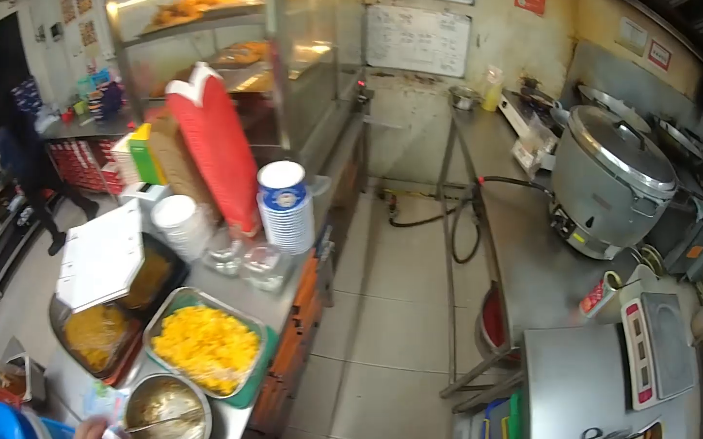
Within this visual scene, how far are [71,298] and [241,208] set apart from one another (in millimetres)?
528

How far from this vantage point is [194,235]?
29.03 inches

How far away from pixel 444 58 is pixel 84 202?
294.0 cm

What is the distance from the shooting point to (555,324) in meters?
0.61

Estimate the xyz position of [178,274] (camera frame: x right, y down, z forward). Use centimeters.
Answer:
(-47.3, 15.5, 71.6)

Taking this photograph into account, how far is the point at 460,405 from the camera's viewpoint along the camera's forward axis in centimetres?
100.8

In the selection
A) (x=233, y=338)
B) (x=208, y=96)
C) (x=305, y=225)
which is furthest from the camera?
(x=305, y=225)

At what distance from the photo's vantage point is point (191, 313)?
2.062 ft

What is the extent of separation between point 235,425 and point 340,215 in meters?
1.37

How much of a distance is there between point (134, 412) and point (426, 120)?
1.85 metres

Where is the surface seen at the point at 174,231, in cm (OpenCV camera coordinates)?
(-47.9, 3.8, 71.3)

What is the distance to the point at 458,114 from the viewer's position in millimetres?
1529

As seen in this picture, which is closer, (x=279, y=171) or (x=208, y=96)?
(x=208, y=96)

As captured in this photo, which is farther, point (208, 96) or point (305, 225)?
point (305, 225)

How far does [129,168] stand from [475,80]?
1693 millimetres

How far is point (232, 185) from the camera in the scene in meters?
0.69

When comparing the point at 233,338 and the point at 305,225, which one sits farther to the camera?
the point at 305,225

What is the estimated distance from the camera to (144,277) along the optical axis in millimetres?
661

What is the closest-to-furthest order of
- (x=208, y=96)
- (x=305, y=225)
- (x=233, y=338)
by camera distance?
(x=208, y=96), (x=233, y=338), (x=305, y=225)

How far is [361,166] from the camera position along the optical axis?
194.2 centimetres

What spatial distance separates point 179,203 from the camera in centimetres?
72.7

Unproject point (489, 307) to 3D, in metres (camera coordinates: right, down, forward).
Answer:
(0.681, 0.439, 1.322)

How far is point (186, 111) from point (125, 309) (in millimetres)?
537
